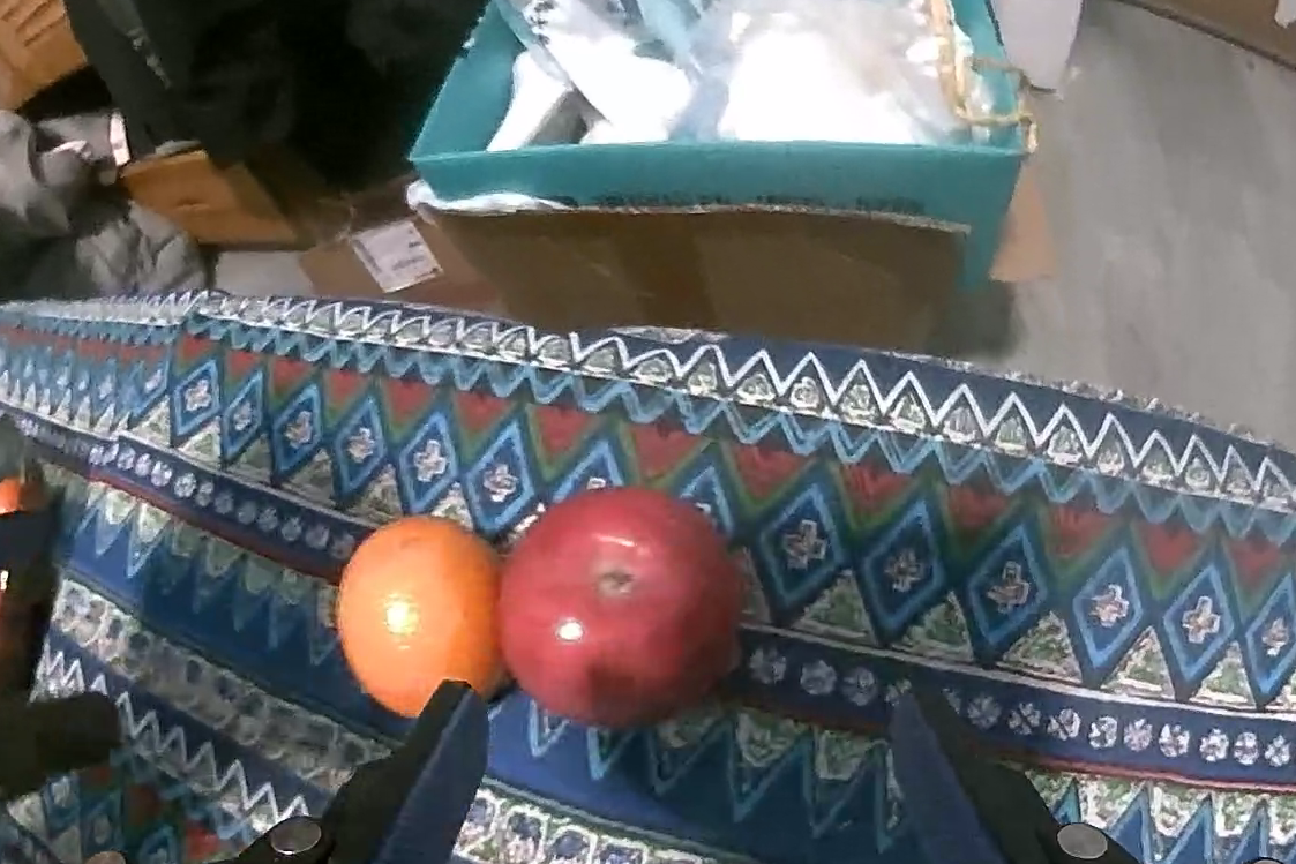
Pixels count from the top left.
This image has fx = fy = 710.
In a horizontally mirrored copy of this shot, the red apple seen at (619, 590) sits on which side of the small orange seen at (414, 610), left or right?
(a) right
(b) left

(b) left

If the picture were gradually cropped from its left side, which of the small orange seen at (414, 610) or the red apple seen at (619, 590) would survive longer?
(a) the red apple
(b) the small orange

(a) the red apple

